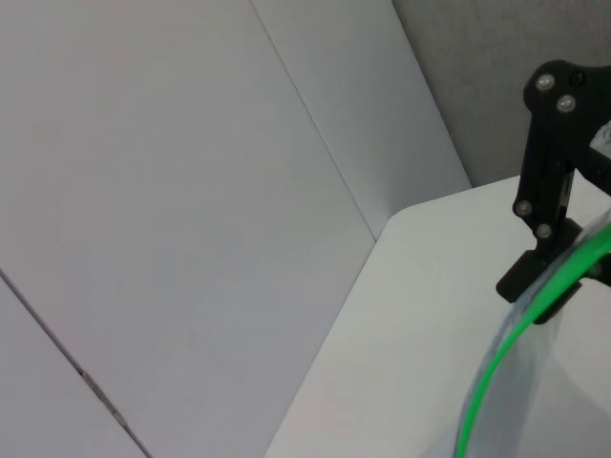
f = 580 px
(1) From where this photo was taken, how far away is point <63, 405>?
[1] 10.8 centimetres [2] 19.3 centimetres [3] 34.5 centimetres
Solution: [3]
(2) Which of the two, point <120, 322> or point <327, 285>, is further from the camera?
[1] point <327, 285> [2] point <120, 322>
Solution: [1]
(3) how far between point <504, 234> and point <63, 405>
[1] 7.6 centimetres [2] 23.9 centimetres [3] 42.5 centimetres [4] 13.5 centimetres
Solution: [3]
(4) depth of point <286, 49>
[1] 36.2 centimetres [2] 61.9 centimetres [3] 21.2 centimetres
Solution: [2]
(5) How far does point <87, 279> lie from the point of view of this shot?
[1] 37.2 centimetres [2] 19.9 centimetres
Solution: [1]
(6) What's the length of the vector from point <327, 285> to point <120, 322>?
[1] 25.8 centimetres [2] 7.5 centimetres [3] 17.1 centimetres [4] 11.3 centimetres
Solution: [1]
(7) What's nearer the camera in this picture, point <504, 234> or point <229, 336>?
[1] point <504, 234> [2] point <229, 336>
Solution: [2]
